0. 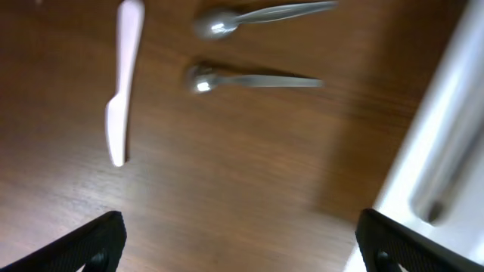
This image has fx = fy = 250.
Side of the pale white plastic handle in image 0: left.
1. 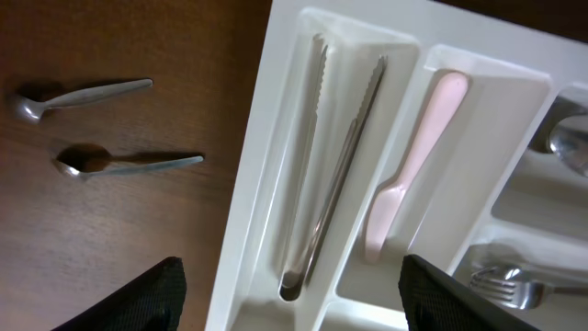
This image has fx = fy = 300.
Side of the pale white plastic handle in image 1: right.
